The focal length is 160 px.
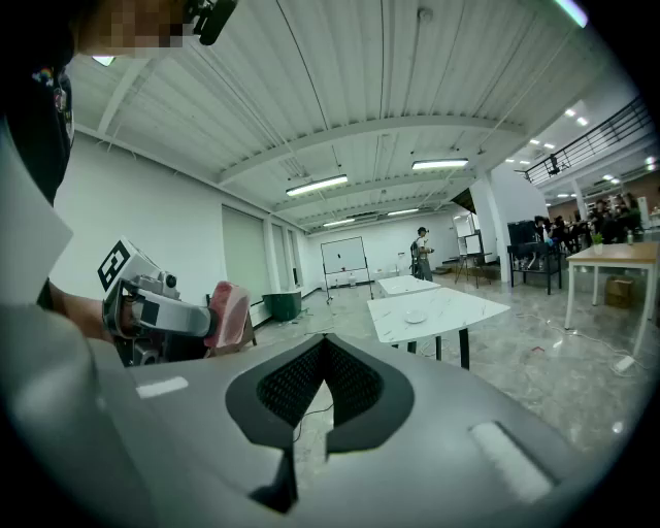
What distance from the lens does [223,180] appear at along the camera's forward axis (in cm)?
215.3

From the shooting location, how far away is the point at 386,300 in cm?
121.7

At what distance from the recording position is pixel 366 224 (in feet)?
17.36

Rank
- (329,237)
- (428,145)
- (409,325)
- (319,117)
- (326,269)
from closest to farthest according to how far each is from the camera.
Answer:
(409,325), (319,117), (428,145), (326,269), (329,237)

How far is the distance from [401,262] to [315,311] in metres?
3.38

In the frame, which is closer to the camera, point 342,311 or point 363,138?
point 363,138

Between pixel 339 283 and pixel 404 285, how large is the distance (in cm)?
300.7

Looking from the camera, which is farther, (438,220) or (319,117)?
(438,220)

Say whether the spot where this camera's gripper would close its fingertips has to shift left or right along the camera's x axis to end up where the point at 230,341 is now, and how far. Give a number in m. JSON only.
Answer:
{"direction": "left", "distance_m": 0.091}

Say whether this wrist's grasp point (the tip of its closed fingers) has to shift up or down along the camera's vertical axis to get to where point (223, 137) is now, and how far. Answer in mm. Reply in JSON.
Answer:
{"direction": "up", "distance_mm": 1662}

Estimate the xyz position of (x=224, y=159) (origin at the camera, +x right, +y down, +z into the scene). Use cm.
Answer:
(-163.3, -156.0, 191.9)

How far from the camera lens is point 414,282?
257.0 centimetres

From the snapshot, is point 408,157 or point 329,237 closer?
point 408,157

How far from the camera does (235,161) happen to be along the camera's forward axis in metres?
2.04

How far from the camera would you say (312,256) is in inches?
219.16

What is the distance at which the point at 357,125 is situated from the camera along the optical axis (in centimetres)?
172.0

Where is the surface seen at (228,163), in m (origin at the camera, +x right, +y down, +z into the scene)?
(-1.624, -1.548, 2.031)

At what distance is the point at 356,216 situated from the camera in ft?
17.11

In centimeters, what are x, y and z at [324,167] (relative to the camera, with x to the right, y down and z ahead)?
(-9.0, -178.5, 278.4)

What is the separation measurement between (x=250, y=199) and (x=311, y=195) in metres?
1.57

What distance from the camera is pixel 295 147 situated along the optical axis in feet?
6.23

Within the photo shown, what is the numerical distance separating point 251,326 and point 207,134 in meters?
2.81

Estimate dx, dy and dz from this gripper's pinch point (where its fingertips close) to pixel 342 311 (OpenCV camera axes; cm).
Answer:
(32.0, 113.8, 329.2)

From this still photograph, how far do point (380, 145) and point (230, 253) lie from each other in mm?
3474

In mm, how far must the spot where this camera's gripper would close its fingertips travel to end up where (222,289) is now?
100

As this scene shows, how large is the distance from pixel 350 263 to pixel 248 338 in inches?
125.36

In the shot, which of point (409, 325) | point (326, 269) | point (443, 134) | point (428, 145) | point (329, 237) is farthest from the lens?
point (329, 237)
